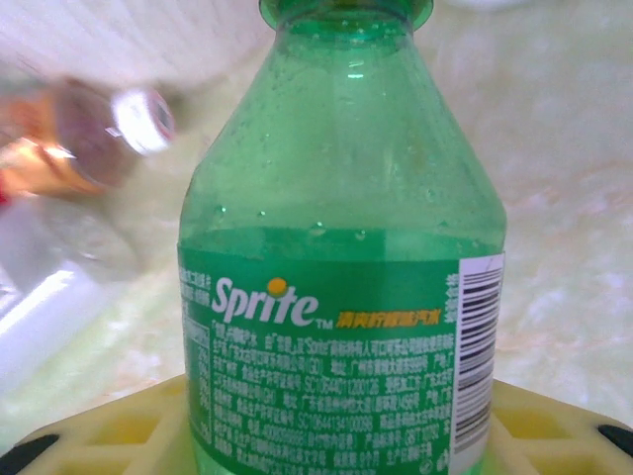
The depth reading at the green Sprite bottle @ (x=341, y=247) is 2.0 in.
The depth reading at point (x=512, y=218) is 7.9 in.
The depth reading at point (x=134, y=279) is 8.8 in.
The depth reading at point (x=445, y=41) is 8.5 in.
